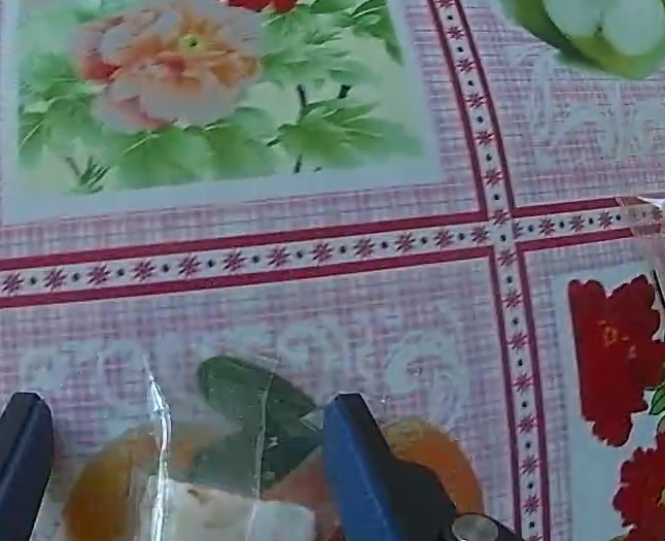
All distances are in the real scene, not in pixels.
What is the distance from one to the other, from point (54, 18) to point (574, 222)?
12.4 cm

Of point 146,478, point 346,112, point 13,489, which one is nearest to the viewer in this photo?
point 13,489

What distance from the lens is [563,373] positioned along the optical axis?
0.131 meters

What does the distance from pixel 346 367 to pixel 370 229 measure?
2.7 centimetres

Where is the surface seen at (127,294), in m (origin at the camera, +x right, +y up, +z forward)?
(-0.038, -0.005, 0.114)

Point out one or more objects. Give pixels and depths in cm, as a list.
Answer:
- fruit-and-flower tablecloth (214,42): 12.7 cm

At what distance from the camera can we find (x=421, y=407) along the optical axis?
0.123m

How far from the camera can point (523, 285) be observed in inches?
5.19

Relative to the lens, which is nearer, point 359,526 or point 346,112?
point 359,526

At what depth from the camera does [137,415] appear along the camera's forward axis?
111 millimetres

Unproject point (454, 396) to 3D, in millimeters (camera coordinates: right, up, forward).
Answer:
(25, -25, 125)

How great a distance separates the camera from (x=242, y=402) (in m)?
0.116

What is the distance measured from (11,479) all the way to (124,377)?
3.3 centimetres

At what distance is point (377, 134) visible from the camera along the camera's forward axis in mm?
130

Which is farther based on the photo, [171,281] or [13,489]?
[171,281]

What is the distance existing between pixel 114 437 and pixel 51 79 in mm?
74

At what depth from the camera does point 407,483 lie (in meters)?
0.092

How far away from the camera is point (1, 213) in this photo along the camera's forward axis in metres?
0.111
